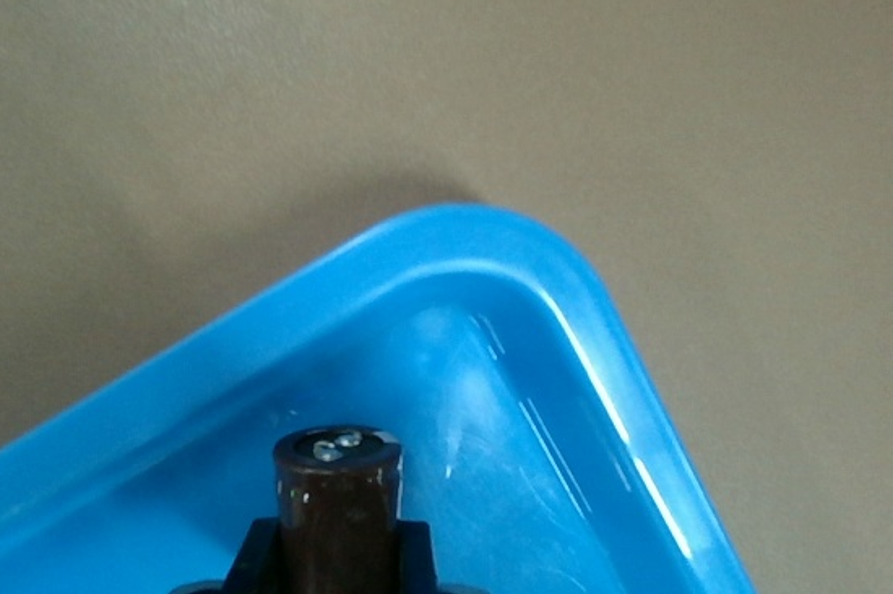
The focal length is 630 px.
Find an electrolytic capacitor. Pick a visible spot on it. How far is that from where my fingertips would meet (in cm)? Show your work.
Where the fingertips would meet: at (339, 579), depth ≈ 16.4 cm
Electrolytic capacitor: at (338, 570), depth ≈ 14.0 cm
Forward = object depth − fingertip depth = 14.0 − 16.4 = -2.4 cm
Right of the fingertips ≈ 0.1 cm
Down from the fingertips ≈ -1.1 cm
Distance = √(forward² + right² + down²) = √((-2.4)² + 0.1² + (-1.1)²) = 2.6 cm
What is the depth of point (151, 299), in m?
0.155
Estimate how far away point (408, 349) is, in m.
0.160
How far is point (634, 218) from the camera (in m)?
0.161
